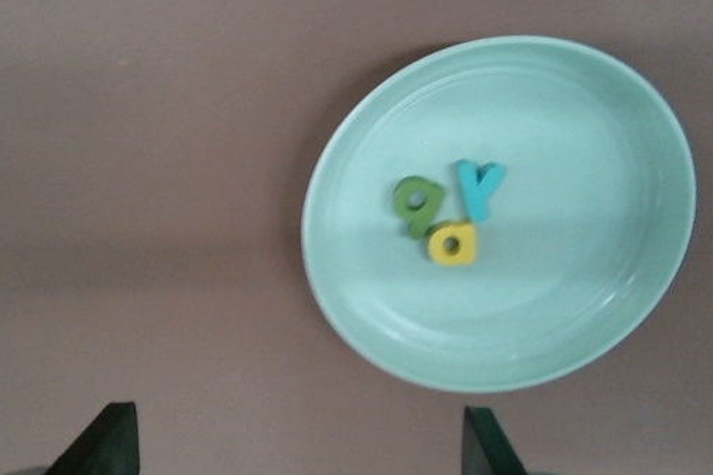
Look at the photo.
Give me the fingertip distance to the green plate at (583, 236). Give it in mm. Return JSON. -> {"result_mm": 210}
